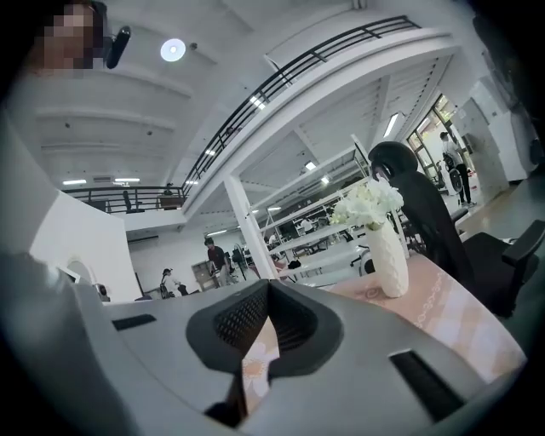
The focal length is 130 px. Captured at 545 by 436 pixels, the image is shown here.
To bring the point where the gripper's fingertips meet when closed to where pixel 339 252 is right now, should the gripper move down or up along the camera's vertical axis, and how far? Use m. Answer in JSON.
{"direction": "down", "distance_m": 0.515}

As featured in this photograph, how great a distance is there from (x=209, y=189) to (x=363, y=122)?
13.109 ft

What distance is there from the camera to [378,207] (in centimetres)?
18.1

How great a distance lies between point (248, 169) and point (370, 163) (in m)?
2.491

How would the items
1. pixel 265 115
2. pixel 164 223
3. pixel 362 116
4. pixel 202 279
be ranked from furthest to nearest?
pixel 202 279 > pixel 164 223 > pixel 362 116 > pixel 265 115

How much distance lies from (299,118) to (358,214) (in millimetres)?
1992

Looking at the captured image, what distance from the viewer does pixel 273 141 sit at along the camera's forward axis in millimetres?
1934

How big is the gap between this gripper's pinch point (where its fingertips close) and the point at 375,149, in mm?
580

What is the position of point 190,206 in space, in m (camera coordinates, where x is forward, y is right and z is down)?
(3.431, -2.378, -0.277)

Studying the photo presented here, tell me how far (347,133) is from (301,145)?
131.4 cm

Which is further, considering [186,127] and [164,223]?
[186,127]

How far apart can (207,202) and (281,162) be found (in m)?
2.171

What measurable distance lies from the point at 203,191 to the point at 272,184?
225.6 centimetres

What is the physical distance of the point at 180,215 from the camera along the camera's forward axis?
3.596 meters

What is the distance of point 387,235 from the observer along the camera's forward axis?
209 millimetres

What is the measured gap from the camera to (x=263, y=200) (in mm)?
2126

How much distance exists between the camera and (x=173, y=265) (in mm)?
3786

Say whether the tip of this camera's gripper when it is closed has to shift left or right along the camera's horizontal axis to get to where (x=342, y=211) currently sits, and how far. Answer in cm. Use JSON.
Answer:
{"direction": "right", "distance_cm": 15.3}

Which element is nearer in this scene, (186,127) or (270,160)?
(270,160)

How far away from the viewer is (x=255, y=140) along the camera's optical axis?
1927 millimetres

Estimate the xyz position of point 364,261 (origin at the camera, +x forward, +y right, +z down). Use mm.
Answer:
(1174, 1014, 491)

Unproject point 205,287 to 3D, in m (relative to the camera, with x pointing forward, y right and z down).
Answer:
(4.250, -2.500, 2.751)

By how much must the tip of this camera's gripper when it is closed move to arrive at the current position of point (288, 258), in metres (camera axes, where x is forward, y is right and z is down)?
(2.512, 0.375, 0.848)

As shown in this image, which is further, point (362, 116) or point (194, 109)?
point (194, 109)

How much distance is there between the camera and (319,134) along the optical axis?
2442 mm

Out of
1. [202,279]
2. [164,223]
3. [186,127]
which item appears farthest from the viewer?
[202,279]

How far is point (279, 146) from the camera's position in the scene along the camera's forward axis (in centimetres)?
252.8
